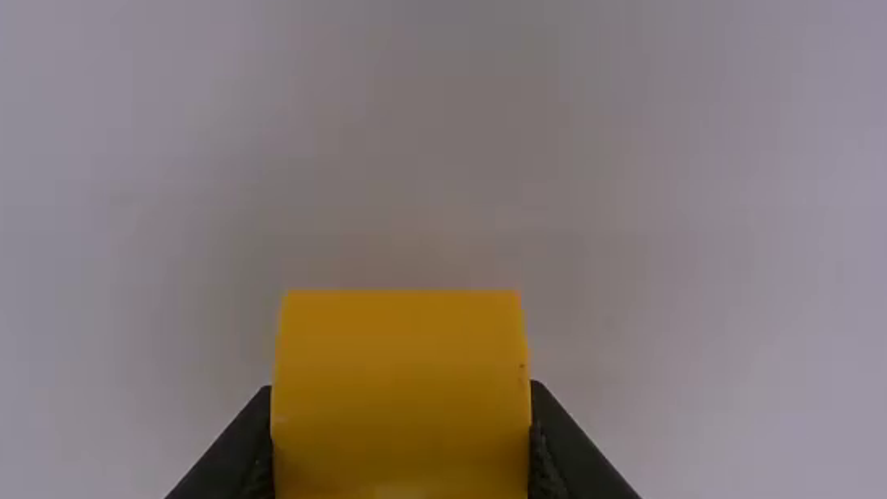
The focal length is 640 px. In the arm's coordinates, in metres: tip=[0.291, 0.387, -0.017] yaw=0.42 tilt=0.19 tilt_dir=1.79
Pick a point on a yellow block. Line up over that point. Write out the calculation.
Yellow block: pixel (398, 381)
Going straight down, the gripper lands at: (398, 420)
Offset right in the image ~ 0.000 m
Offset up in the image ~ 0.015 m
Image right, in the arm's axes = (cos(yaw), sin(yaw)) = (cos(0.42), sin(0.42)) = (0.913, 0.408)
Image up, in the arm's axes = (-sin(yaw), cos(yaw)) = (-0.408, 0.913)
Move = offset right * image right + offset up * image up = 0.000 * (0.913, 0.408) + 0.015 * (-0.408, 0.913) = (-0.006, 0.014) m
New position = tip + move = (0.291, 0.387) + (-0.006, 0.014) = (0.285, 0.401) m
Length of the move = sqrt((-0.006)**2 + 0.014**2) = 0.015 m
Lined up to begin with (within 0.02 m)? 0.015 < 0.02, so yes
